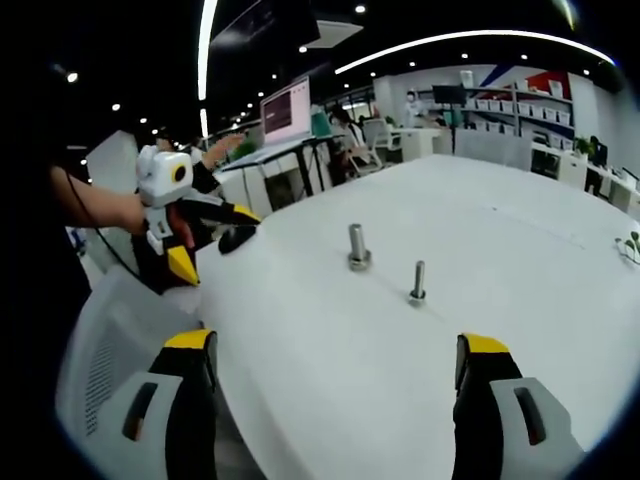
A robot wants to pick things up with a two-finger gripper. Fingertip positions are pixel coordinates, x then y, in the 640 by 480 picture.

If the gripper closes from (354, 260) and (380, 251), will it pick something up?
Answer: No

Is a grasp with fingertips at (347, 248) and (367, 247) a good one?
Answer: Yes

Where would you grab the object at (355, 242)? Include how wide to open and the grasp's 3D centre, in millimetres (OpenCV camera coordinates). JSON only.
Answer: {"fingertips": [[344, 250], [370, 239]], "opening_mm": 42, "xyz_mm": [43, 0, 297]}

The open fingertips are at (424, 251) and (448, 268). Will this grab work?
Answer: No

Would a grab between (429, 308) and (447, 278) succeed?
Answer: No

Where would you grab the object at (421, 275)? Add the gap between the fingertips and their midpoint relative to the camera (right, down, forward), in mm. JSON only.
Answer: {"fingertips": [[404, 286], [432, 282]], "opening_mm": 33, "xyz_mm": [101, 44, 218]}

